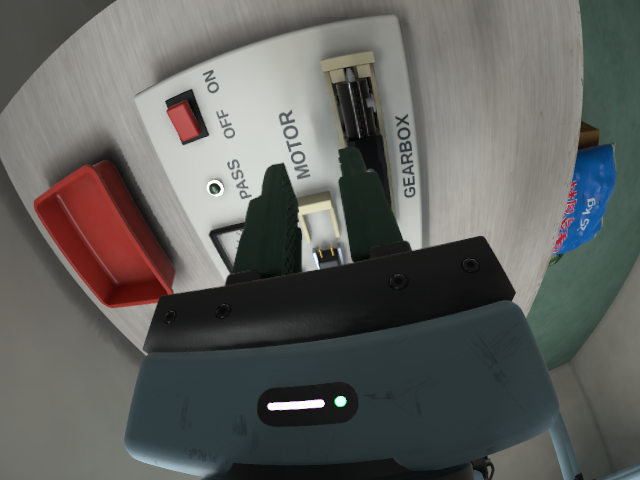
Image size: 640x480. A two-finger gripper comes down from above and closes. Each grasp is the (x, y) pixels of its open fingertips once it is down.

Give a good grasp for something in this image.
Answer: [[165, 129], [209, 108]]

